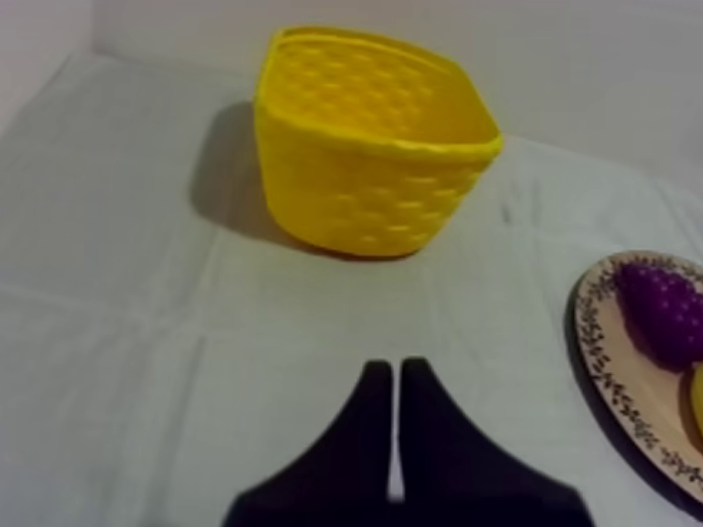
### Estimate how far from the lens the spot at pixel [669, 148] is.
68.3 cm

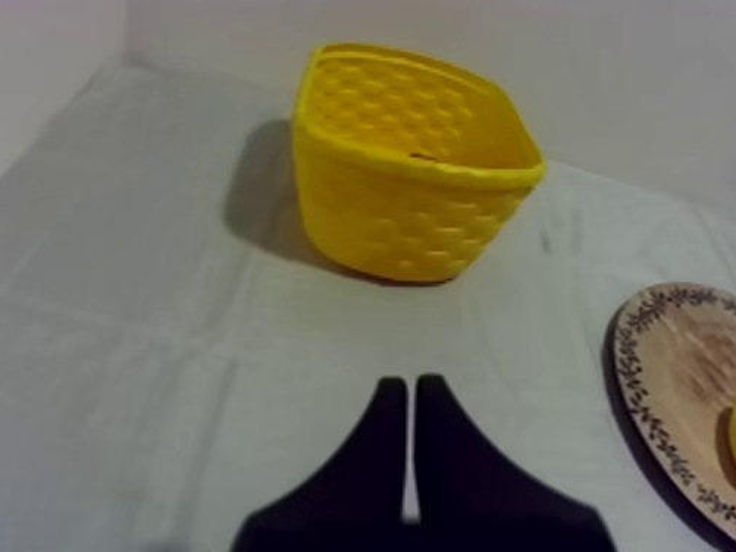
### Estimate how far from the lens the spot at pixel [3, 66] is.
41.6 cm

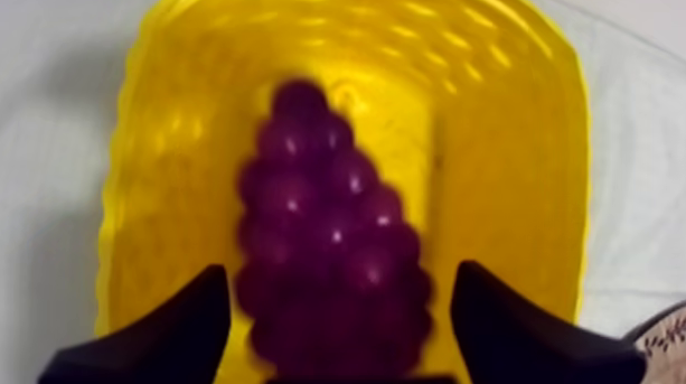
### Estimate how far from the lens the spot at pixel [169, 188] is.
18.6 cm

